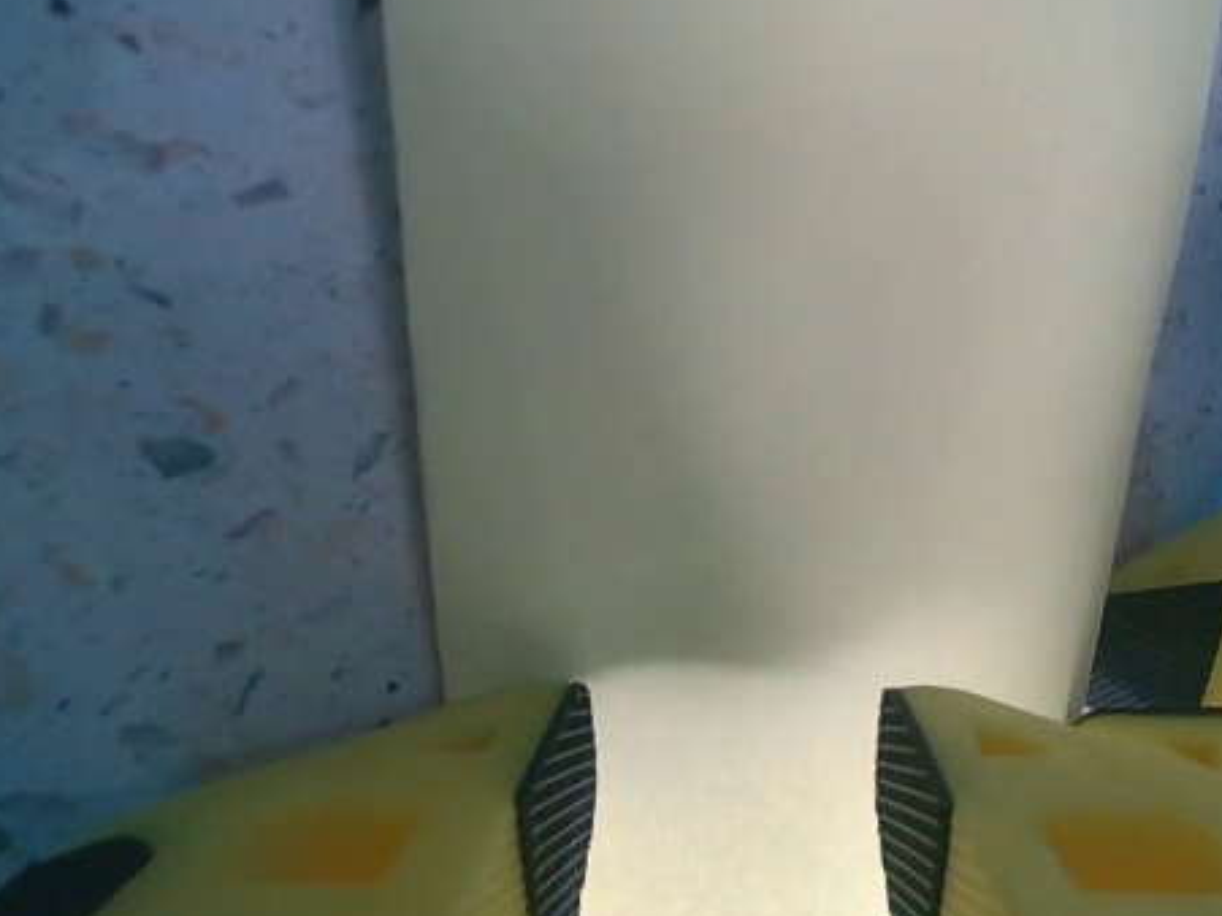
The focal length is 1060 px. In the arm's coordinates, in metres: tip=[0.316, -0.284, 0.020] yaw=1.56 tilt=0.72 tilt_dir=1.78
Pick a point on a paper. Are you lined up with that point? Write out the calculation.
Paper: at (776, 185)
Going straight down, the gripper lands at: (670, 682)
Offset right in the image: about 0.012 m
Offset up in the image: about 0.046 m
Image right, in the arm's axes = (cos(yaw), sin(yaw)) = (cos(1.56), sin(1.56)) = (0.011, 1.000)
Image up, in the arm's axes = (-sin(yaw), cos(yaw)) = (-1.000, 0.011)
Move = offset right * image right + offset up * image up = 0.012 * (0.011, 1.000) + 0.046 * (-1.000, 0.011) = (-0.046, 0.013) m
Target = tip + move = (0.316, -0.284) + (-0.046, 0.013) = (0.270, -0.271) m
Length of the move = sqrt((-0.046)^2 + 0.013^2) = 0.048 m
Lined up (within 0.02 m)? 0.048 >= 0.02, so no
